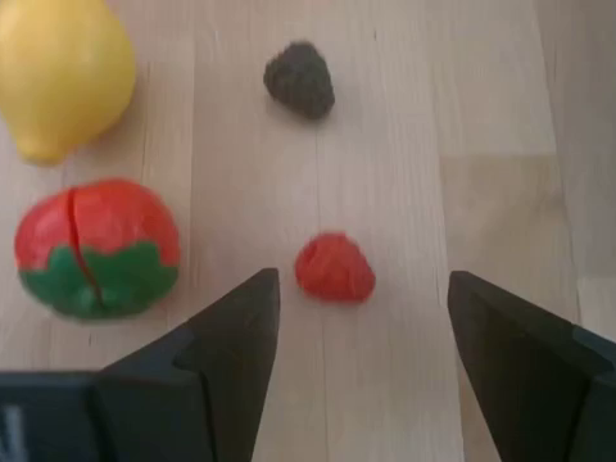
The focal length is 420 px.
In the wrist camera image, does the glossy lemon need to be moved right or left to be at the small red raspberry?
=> right
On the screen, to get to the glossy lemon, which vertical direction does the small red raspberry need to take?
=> up
